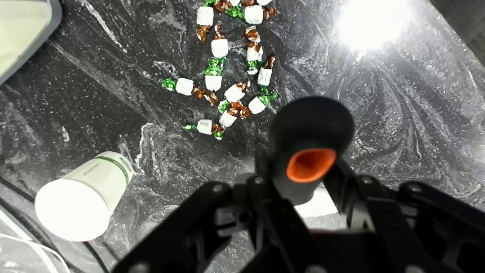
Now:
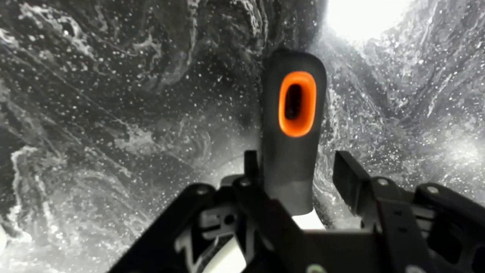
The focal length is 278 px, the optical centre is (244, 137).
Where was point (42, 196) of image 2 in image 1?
[152, 148]
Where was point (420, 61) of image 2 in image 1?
[328, 72]
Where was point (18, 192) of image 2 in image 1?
[141, 146]
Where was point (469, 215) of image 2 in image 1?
on the gripper
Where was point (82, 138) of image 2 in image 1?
[172, 118]
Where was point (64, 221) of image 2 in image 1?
[161, 162]
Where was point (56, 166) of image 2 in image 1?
[160, 132]
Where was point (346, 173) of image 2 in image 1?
on the gripper
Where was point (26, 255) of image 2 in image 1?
[140, 183]
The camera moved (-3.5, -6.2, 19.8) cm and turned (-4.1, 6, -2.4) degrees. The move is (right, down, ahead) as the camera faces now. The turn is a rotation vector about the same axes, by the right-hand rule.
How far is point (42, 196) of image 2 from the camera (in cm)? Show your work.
In image 1: (152, 148)
Lens distortion: small
Without the rotation = (152, 148) rotated by (4.1, -6, 2.4) degrees = (118, 123)
Parallax in x = 118 - 42 = 76 px
Pixels from centre = 118 - 244 = -126 px
Depth = (focal length * move right - pixels from centre * move ahead) / parallax = (278 * (-3.5) - (-126) * 19.8) / 76 = (-973 - (-2494.8)) / 76 = 1521.8 / 76 = 20.0 cm
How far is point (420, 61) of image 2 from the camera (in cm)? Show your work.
In image 1: (328, 72)
Lens distortion: small
Without the rotation = (328, 72) rotated by (4.1, -6, 2.4) degrees = (301, 56)
Parallax in x = 301 - 420 = -119 px
Pixels from centre = 301 - 244 = 57 px
Depth = (focal length * move right - pixels from centre * move ahead) / parallax = (278 * (-3.5) - 57 * 19.8) / (-119) = (-973 - 1128.6) / (-119) = -2101.6 / (-119) = 17.7 cm
